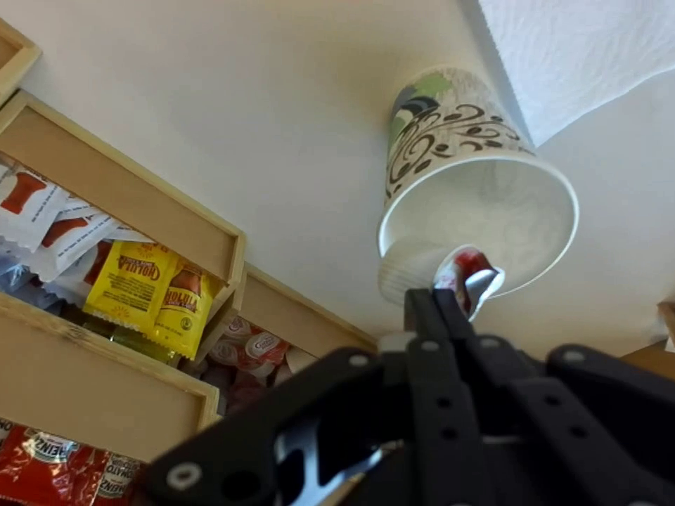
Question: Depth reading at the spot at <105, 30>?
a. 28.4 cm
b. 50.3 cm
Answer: a.

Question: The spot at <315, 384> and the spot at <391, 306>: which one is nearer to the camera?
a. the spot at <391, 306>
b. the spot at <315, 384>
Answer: b.

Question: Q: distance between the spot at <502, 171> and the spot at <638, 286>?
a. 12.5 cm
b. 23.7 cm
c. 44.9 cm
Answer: b.

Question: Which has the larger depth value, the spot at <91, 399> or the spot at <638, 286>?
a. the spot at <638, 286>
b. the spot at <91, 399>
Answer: a.

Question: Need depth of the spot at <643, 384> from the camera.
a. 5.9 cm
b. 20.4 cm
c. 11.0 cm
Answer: c.

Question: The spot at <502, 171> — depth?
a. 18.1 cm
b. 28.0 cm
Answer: b.

